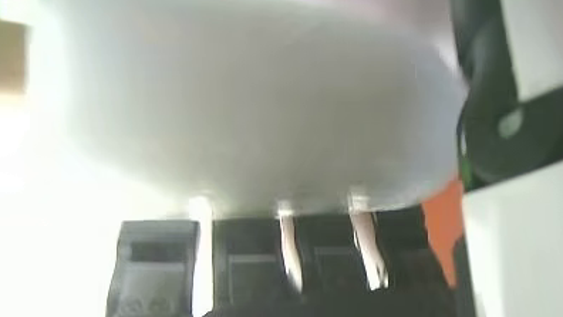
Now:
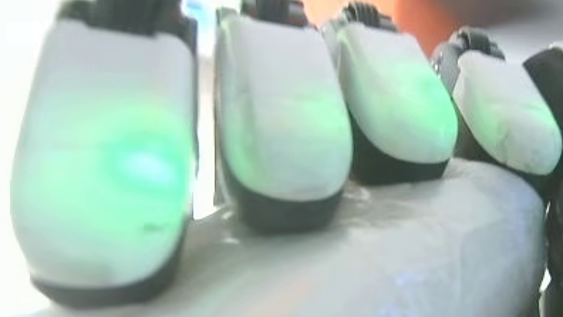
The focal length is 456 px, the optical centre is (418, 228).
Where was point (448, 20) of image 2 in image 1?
hidden
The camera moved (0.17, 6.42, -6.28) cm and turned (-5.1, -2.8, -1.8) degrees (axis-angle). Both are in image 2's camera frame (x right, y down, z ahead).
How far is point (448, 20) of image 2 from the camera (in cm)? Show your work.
Match in image 1: hidden, so can't triangulate
Estimated depth ≈ 29.3 cm
